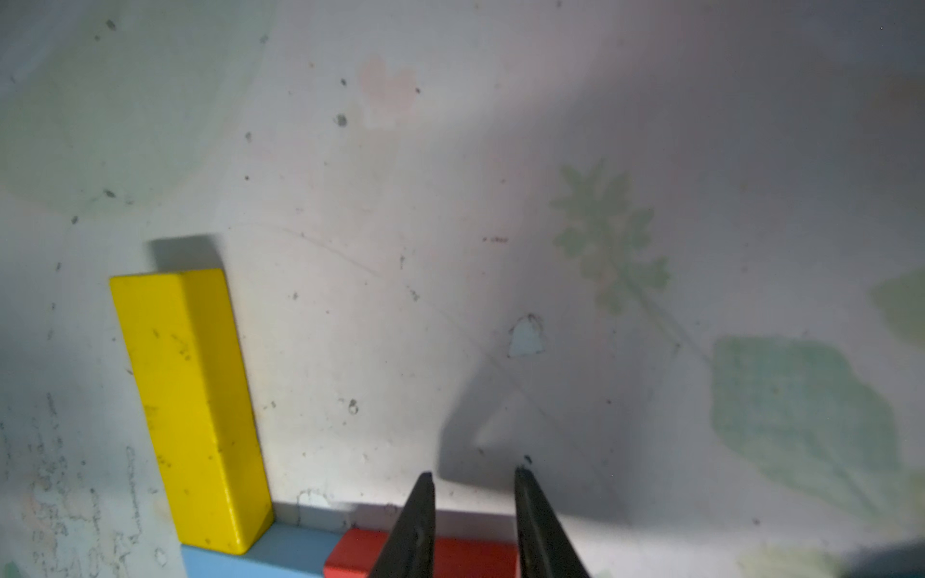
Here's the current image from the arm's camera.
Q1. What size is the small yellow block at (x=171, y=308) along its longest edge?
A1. 3.5 inches

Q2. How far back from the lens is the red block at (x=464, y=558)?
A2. 3.9 inches

